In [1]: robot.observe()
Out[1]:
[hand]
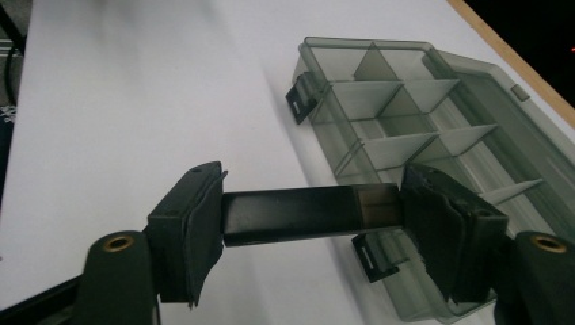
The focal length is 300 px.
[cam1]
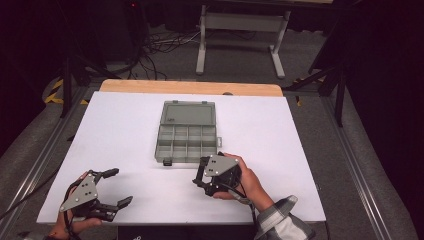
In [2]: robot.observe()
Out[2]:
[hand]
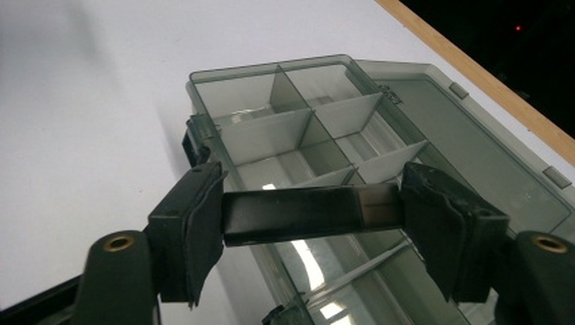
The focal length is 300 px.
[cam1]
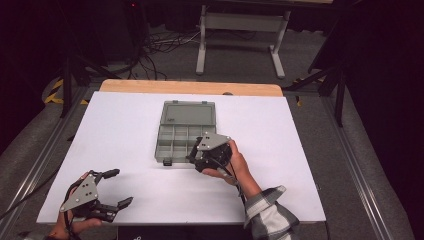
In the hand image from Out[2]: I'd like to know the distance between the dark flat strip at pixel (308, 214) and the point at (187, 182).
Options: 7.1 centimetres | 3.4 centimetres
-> 3.4 centimetres
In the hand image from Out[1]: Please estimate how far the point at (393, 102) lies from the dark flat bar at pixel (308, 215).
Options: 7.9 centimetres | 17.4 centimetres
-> 17.4 centimetres
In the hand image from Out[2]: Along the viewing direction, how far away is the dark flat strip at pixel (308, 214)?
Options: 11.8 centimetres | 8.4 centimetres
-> 8.4 centimetres
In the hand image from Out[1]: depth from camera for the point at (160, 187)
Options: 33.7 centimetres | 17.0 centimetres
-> 17.0 centimetres
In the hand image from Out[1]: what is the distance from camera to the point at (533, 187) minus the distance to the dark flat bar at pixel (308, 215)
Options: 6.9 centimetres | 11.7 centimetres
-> 11.7 centimetres
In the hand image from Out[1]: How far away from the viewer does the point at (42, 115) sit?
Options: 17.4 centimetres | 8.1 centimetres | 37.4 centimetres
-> 17.4 centimetres
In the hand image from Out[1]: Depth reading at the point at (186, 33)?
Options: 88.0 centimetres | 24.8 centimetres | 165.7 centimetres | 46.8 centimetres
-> 24.8 centimetres
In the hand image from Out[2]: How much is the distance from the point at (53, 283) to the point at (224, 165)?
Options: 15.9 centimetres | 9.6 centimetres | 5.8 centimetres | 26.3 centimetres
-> 9.6 centimetres
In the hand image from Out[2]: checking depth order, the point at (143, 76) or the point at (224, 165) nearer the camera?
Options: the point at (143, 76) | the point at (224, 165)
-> the point at (224, 165)
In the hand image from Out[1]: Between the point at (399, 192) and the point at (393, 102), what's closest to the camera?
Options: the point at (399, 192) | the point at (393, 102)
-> the point at (399, 192)
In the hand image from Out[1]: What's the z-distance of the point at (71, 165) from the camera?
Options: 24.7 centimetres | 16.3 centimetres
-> 16.3 centimetres
